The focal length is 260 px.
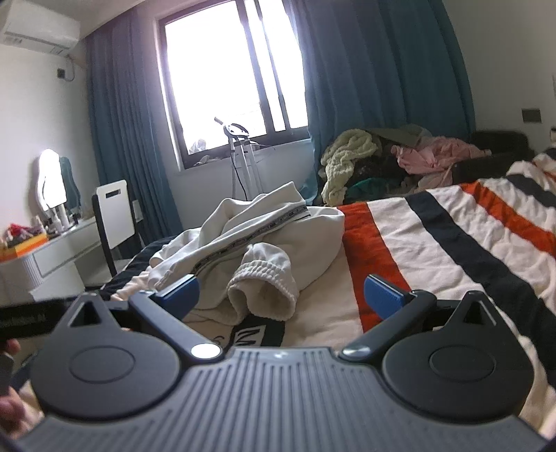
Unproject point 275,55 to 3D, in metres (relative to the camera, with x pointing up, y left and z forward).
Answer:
(1.272, 0.055, 1.759)

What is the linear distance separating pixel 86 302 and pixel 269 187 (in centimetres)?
185.1

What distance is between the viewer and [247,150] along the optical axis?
5.981 feet

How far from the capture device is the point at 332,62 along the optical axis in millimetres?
1561

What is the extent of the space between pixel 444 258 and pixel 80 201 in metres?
2.239

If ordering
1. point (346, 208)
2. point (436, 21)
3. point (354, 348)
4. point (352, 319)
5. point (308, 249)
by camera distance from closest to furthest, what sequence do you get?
1. point (354, 348)
2. point (352, 319)
3. point (308, 249)
4. point (346, 208)
5. point (436, 21)

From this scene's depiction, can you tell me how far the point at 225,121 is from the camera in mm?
1614

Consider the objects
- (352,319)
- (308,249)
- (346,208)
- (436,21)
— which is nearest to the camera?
(352,319)

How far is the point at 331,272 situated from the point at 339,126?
1.420 m

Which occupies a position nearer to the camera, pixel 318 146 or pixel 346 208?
pixel 346 208

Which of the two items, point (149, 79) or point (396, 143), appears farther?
point (149, 79)

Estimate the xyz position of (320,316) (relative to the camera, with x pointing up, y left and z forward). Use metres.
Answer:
(-0.147, -0.056, 0.357)

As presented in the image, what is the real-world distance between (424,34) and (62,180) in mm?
3047

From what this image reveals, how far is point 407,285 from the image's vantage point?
370 mm

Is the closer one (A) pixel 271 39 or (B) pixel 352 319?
(B) pixel 352 319

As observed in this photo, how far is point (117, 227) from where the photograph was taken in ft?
4.409

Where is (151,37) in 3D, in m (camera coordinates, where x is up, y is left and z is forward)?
(1.577, 1.156, 1.653)

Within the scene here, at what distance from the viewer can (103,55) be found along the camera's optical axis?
163.6cm

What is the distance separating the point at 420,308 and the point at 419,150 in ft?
5.089

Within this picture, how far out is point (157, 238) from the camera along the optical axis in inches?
76.96

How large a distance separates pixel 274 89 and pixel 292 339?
1.911 m

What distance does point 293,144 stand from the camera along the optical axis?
1812 mm

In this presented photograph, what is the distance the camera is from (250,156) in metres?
1.828
